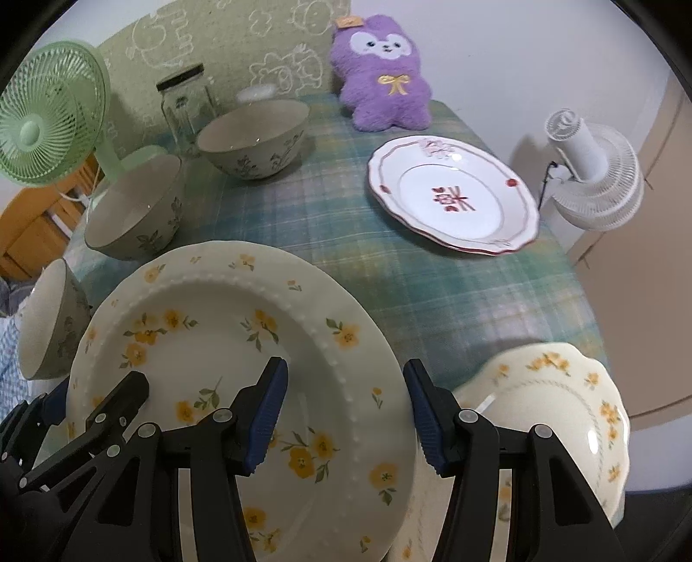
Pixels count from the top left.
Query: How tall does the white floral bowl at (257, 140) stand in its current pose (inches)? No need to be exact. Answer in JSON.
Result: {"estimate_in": 3}
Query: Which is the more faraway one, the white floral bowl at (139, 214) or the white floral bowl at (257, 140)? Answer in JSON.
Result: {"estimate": "white floral bowl at (257, 140)"}
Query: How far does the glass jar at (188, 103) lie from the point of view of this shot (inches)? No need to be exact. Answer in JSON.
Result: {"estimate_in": 9}
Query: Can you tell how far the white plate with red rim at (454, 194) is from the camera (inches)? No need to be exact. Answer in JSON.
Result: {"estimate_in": 10}
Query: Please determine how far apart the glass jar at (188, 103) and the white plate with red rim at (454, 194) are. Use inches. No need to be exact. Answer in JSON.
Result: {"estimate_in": 14}
